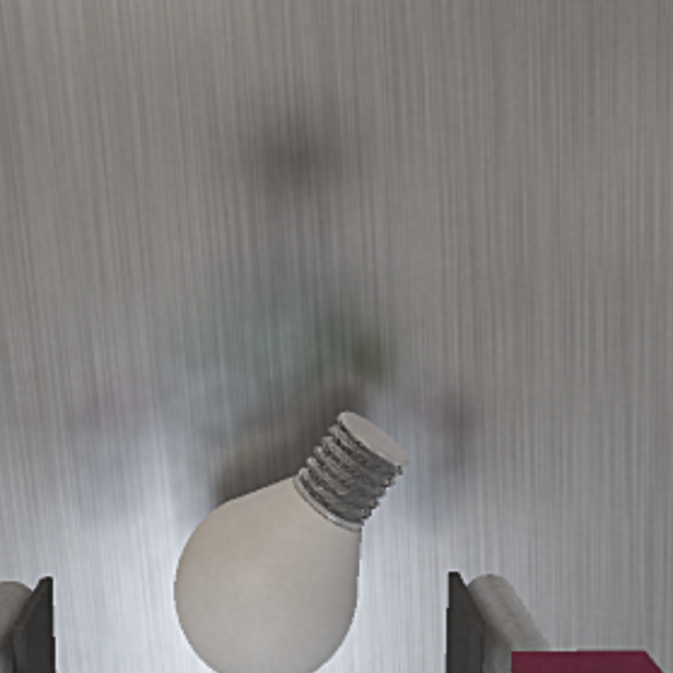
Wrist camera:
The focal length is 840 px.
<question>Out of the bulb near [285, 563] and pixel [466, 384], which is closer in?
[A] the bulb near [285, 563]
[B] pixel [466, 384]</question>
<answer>A</answer>
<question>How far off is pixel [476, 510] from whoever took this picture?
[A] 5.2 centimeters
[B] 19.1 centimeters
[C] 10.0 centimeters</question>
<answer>B</answer>
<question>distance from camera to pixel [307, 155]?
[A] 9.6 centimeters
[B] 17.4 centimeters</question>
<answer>B</answer>
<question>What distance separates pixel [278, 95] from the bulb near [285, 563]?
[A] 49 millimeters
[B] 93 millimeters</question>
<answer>B</answer>
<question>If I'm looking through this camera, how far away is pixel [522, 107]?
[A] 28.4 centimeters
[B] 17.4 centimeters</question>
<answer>B</answer>
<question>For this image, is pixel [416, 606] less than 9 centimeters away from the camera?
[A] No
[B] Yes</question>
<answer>A</answer>
